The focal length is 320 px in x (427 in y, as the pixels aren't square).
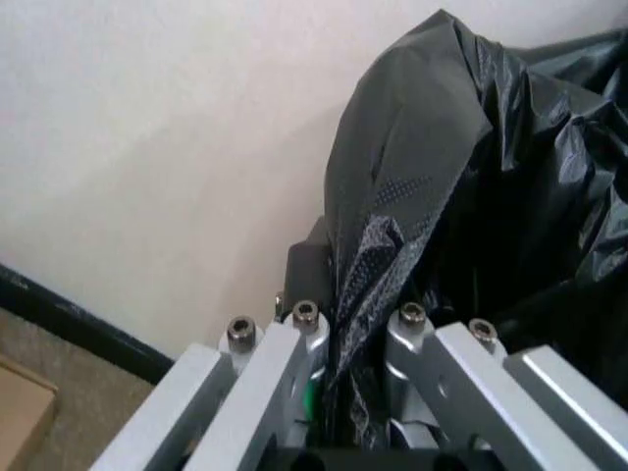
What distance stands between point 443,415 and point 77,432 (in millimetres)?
469

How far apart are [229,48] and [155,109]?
0.277ft

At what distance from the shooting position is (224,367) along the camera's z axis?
0.263 feet

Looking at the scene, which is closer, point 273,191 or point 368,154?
point 368,154

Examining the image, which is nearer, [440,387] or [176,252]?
[440,387]

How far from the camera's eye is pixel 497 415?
6.1cm

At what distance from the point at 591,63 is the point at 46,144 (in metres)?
0.484

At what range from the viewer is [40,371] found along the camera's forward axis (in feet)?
1.281

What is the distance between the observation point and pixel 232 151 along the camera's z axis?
309mm

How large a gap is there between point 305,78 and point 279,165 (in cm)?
6.8

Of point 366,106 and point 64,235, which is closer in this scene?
point 366,106

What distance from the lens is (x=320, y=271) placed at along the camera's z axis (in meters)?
0.110

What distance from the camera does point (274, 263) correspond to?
14.37 inches

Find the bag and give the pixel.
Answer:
(471, 176)

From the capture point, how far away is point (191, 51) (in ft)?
0.891

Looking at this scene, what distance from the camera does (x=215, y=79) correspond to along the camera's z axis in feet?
0.921

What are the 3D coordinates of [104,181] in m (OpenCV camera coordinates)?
(-0.215, -0.046, 0.328)

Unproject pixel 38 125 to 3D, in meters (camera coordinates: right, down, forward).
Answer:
(-0.264, -0.083, 0.305)
